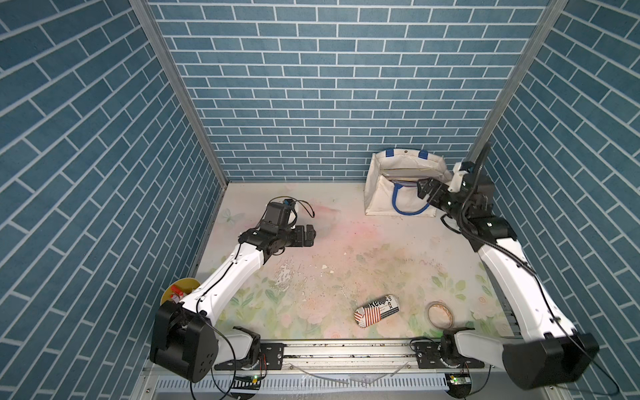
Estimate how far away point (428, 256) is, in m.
0.97
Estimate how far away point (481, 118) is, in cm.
100.6
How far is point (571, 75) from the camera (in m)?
0.68
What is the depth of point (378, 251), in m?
0.99
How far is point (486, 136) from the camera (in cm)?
104.0
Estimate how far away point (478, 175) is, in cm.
51.5
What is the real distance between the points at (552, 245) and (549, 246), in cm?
1.7
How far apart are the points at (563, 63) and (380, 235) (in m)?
0.79
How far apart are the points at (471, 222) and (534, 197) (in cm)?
45.2
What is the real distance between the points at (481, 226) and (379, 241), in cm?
54.4
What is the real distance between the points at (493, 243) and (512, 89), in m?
0.72
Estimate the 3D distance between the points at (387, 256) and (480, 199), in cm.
50.8
